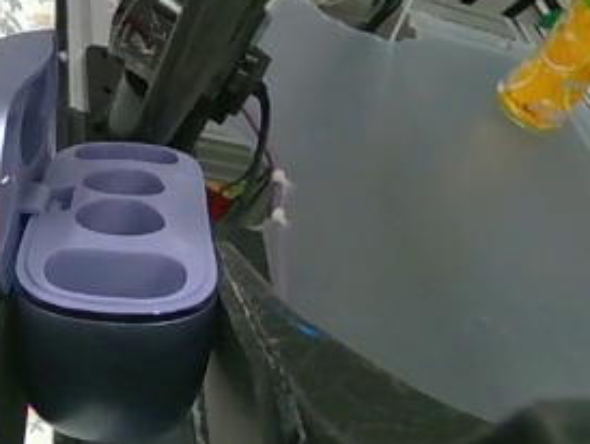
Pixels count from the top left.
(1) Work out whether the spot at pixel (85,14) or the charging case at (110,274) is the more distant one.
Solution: spot at pixel (85,14)
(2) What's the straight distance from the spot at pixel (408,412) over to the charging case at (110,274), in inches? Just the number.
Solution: 1.9
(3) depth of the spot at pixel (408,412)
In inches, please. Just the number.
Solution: 3.1
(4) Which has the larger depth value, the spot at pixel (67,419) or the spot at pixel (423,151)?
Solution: spot at pixel (423,151)
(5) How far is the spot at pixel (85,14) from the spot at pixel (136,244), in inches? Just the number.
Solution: 22.0
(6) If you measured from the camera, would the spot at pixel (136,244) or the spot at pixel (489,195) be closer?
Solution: spot at pixel (136,244)
